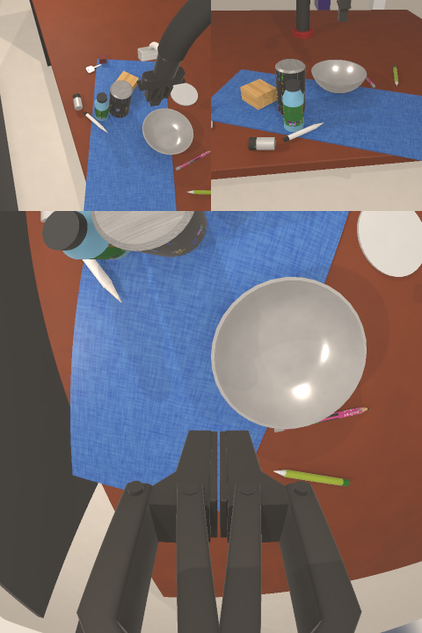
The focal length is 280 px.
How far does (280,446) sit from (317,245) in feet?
0.803

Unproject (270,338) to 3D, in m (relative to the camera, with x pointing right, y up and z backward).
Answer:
(0.061, 0.087, -0.282)

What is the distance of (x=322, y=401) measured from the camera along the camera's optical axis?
0.935 feet

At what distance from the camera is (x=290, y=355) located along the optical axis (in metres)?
0.290

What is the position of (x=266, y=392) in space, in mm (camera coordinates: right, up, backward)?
(60, 32, -302)

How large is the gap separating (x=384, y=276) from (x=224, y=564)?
54.0 centimetres

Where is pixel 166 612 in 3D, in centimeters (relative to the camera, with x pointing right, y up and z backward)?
(-41.2, -166.4, -207.8)

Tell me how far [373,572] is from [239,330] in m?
0.659

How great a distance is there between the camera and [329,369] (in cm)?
28.3

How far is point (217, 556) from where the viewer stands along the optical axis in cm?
49.6

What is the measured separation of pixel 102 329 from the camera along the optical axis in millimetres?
285

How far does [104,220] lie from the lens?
13.0cm

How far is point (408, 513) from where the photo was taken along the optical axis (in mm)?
437

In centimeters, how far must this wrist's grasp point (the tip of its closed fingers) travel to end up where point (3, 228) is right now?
85.1

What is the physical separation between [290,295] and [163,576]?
0.575 m

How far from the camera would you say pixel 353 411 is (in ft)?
1.054

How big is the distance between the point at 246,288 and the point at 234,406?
0.392 ft

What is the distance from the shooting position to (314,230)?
0.732ft

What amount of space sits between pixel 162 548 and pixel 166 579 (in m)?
0.129
